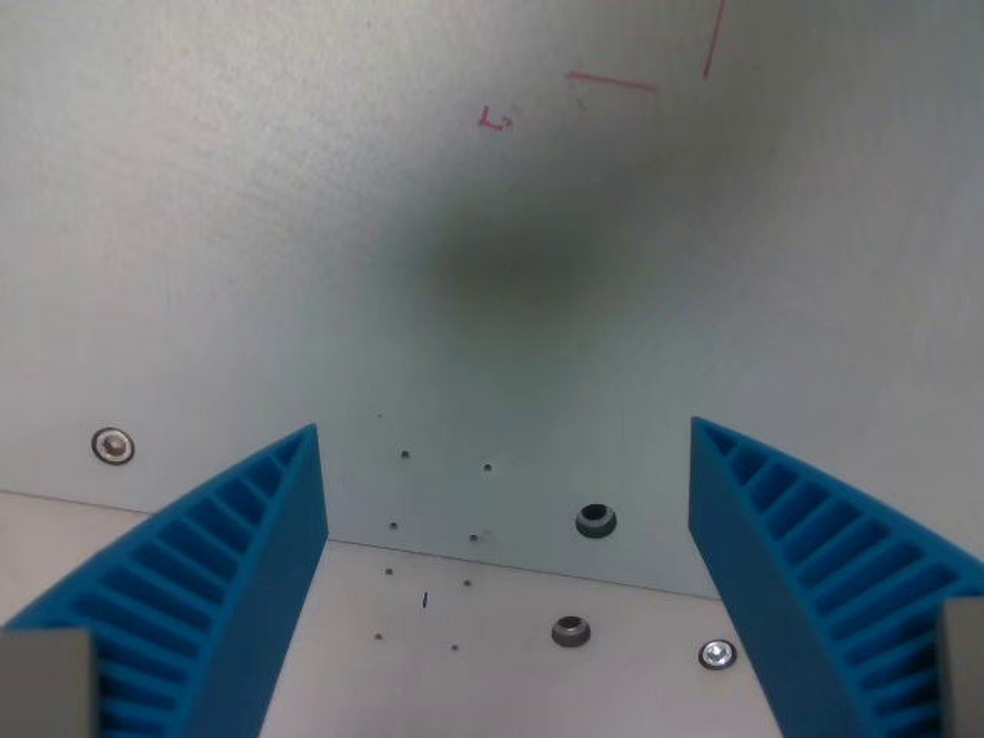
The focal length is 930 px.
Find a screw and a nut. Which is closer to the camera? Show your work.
Screw: at (113, 446), depth ≈ 30.8 cm
Nut: at (572, 631), depth ≈ 34.2 cm
Comparison: 30.8 < 34.2
Closer: screw
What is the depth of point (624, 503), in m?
0.322
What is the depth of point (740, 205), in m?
0.277
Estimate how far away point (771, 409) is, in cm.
30.7
